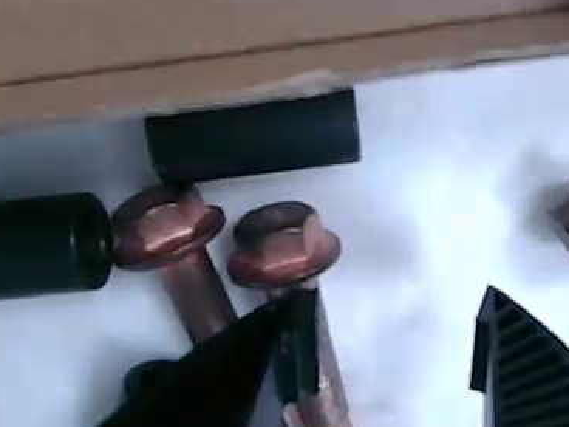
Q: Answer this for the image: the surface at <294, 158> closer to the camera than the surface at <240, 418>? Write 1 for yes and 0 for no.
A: 0
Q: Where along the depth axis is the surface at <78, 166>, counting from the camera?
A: about 14.6 centimeters
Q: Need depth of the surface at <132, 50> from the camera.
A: about 13.7 centimeters
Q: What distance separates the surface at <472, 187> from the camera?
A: about 14.2 centimeters
